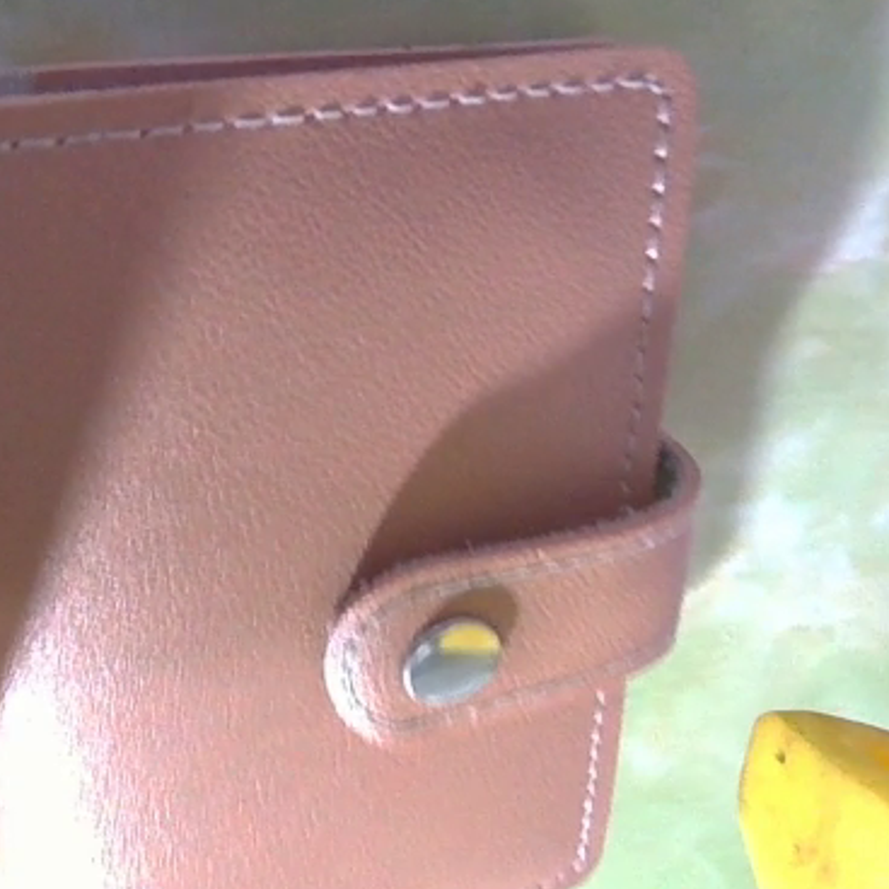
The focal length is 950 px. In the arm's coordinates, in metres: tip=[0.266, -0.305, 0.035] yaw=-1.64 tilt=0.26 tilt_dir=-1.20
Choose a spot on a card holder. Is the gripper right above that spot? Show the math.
Card holder: at (254, 361)
Where the gripper would land: (344, 699)
Gap right in the image ≈ -0.009 m
Gap up in the image ≈ 0.037 m
Image right, in the arm's axes = (cos(yaw), sin(yaw)) = (cos(-1.64), sin(-1.64)) = (-0.069, -0.998)
Image up, in the arm's axes = (-sin(yaw), cos(yaw)) = (0.998, -0.069)
Move = gap right × image right + gap up × image up = -0.009 × (-0.069, -0.998) + 0.037 × (0.998, -0.069) = (0.038, 0.006) m
New position = tip + move = (0.266, -0.305) + (0.038, 0.006) = (0.304, -0.299) m
Length of the move = √(0.038² + 0.006²) = 0.038 m
Lined up (within 0.02 m)? 0.038 ≥ 0.02, so no
